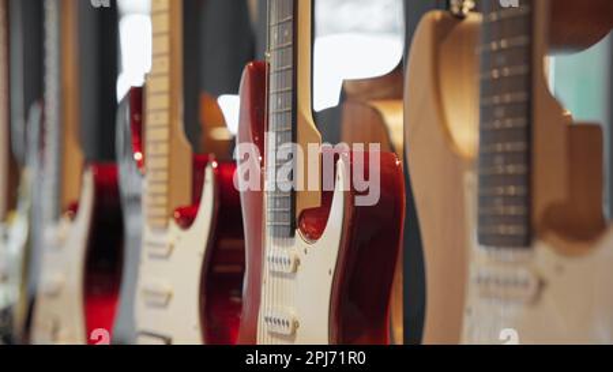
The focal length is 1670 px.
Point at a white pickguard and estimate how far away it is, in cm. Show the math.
Position in the image: (305, 281)
Edge pixels: (282, 342), (345, 166)
Apparent size = √((345 − 282)² + (342 − 166)²) = 187 px
Actual size ≈ 17.5 cm
Depth = focal length × actual size / apparent size = 1670 × 17.5 / 187 = 156.3 cm
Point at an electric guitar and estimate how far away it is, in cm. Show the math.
Position in the image: (443, 157)
Edge pixels: (443, 12), (443, 342)
Apparent size = 342 − 12 = 330 px
Actual size ≈ 27.8 cm
Depth = focal length × actual size / apparent size = 1670 × 27.8 / 330 = 140.7 cm
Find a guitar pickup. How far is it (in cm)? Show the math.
Position in the image: (508, 284)
Edge pixels: (474, 280), (540, 288)
Apparent size = √((540 − 474)² + (288 − 280)²) = 66 px
Actual size ≈ 5.2 cm
Depth = focal length × actual size / apparent size = 1670 × 5.2 / 66 = 131.6 cm
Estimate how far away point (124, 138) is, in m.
2.04
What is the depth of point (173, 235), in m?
1.90
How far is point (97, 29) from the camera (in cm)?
226.3
